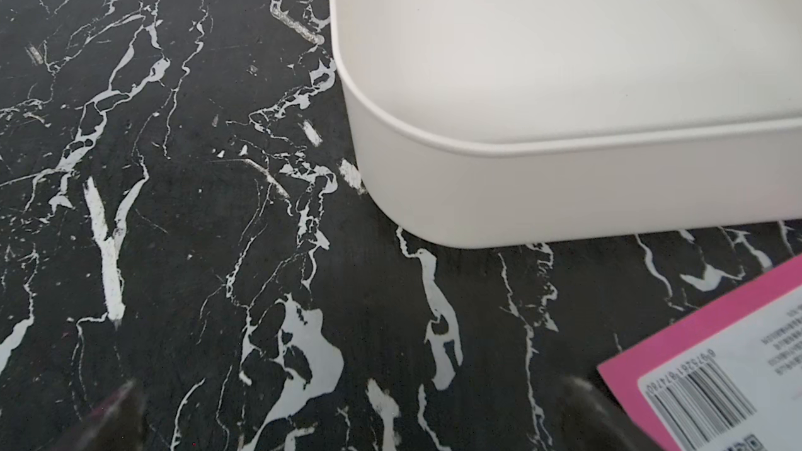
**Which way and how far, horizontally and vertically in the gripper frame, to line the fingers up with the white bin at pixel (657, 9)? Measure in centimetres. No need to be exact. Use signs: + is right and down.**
[+19, -5]

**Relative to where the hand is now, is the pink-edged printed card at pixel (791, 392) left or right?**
right

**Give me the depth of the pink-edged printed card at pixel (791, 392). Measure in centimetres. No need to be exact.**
14

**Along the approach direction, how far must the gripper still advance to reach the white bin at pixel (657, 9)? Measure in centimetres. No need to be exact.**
22

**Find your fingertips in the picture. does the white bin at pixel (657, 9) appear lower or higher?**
higher

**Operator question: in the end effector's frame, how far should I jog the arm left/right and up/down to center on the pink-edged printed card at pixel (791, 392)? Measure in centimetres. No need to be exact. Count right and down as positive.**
[+15, +4]

